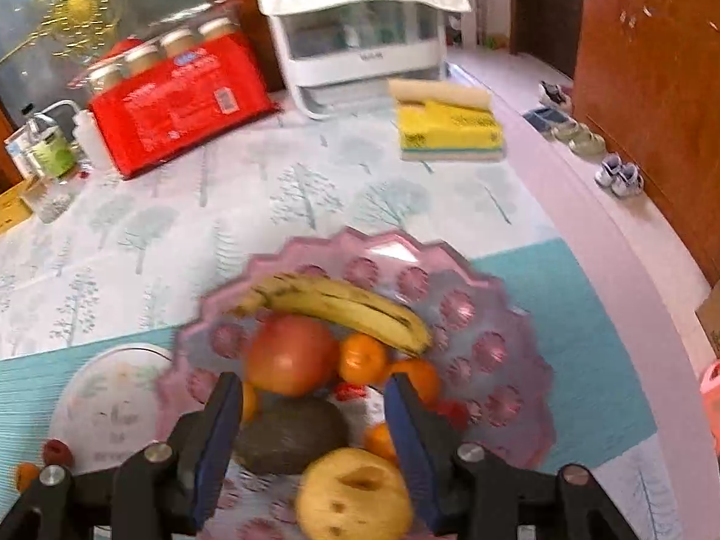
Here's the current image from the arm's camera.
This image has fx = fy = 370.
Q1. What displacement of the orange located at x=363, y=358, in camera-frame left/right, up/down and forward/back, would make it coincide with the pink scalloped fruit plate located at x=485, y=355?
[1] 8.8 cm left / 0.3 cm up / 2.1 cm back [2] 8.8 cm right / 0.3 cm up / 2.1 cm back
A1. [2] 8.8 cm right / 0.3 cm up / 2.1 cm back

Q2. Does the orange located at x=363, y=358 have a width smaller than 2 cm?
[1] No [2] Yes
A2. [1] No

